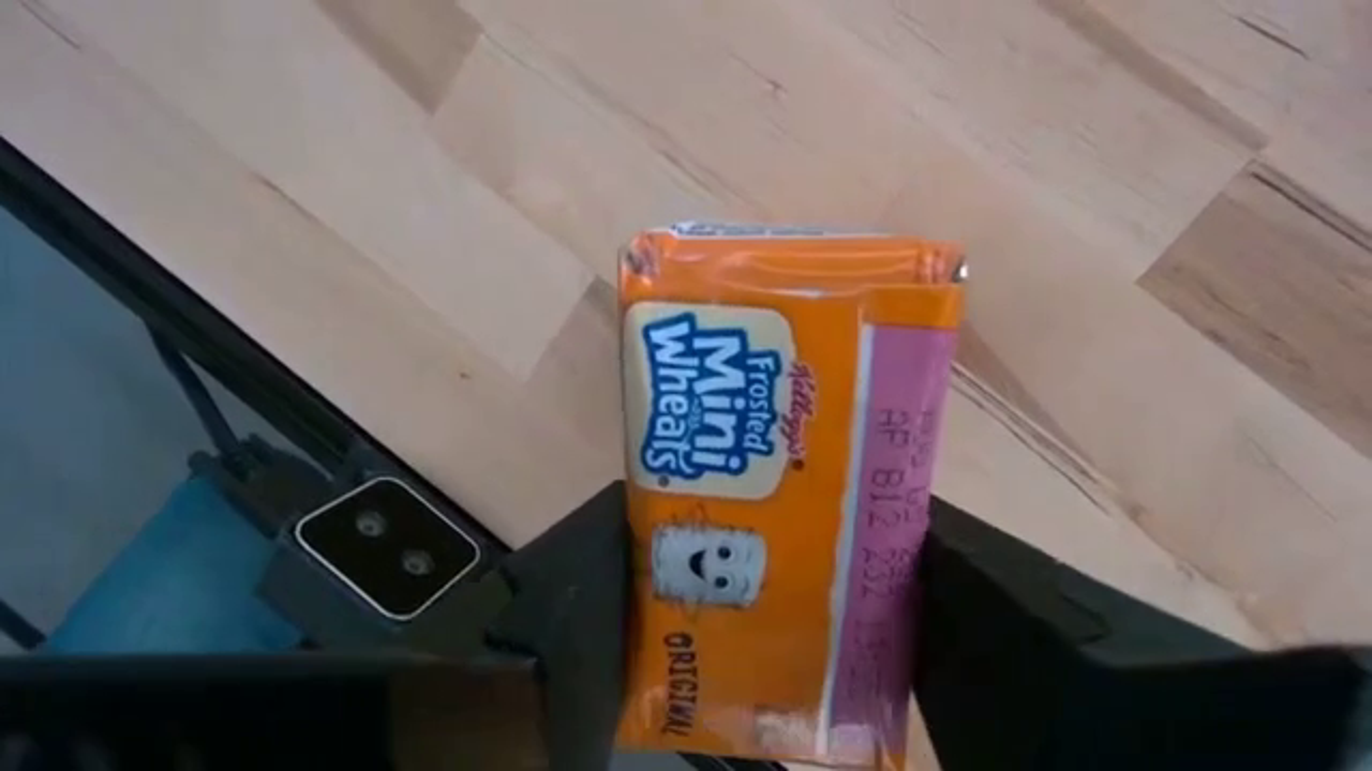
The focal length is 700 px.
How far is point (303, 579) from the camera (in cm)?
19.0
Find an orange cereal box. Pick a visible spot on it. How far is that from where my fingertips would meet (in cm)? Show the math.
Where the fingertips would meet: at (766, 505), depth ≈ 10.9 cm
Orange cereal box: at (774, 493), depth ≈ 8.5 cm
Ahead = object depth - fingertip depth = 8.5 - 10.9 = -2.4 cm
Right of the fingertips ≈ -0.1 cm
Down from the fingertips ≈ -0.6 cm
Total distance = √(ahead² + right² + down²) = √((-2.4)² + (-0.1)² + (-0.6)²) = 2.5 cm
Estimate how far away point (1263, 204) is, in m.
0.17
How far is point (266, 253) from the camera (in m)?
0.23
